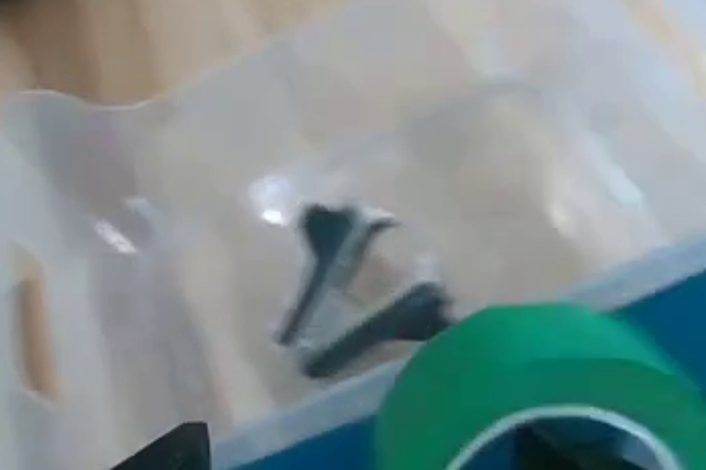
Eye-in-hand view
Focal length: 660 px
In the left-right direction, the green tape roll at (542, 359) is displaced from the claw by 0.025m right.
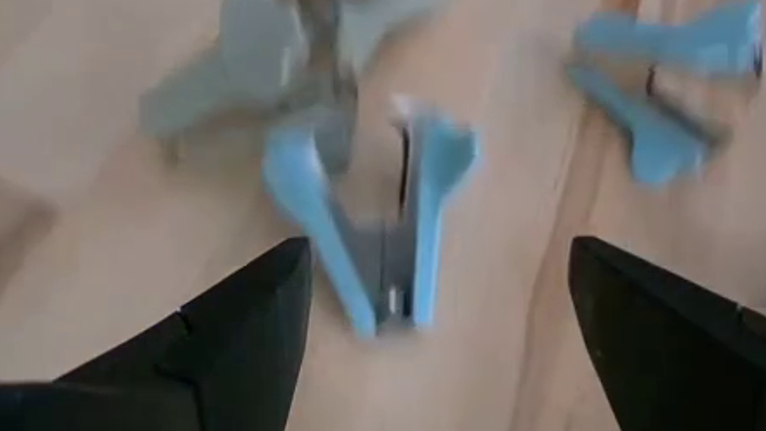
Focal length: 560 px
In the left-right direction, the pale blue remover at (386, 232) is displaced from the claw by 0.013m left.
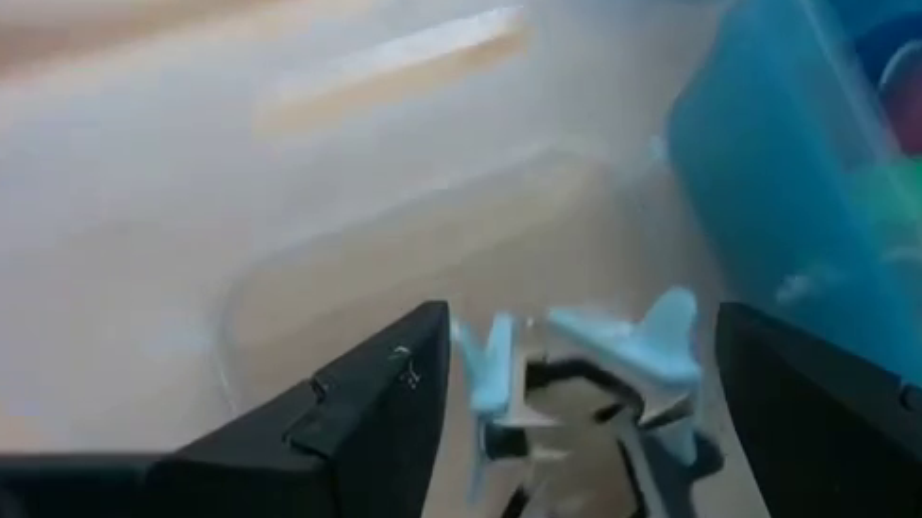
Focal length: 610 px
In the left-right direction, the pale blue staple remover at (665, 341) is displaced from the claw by 0.018m right.
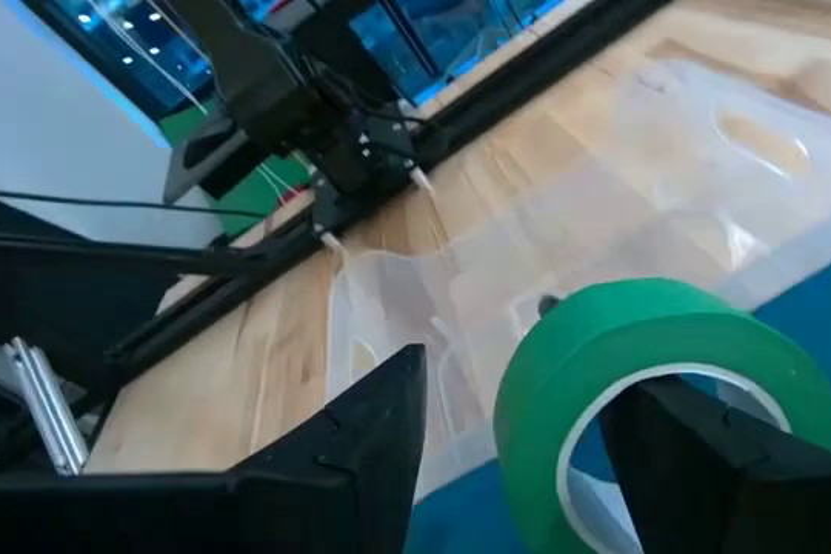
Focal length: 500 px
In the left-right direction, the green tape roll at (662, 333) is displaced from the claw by 0.021m right.
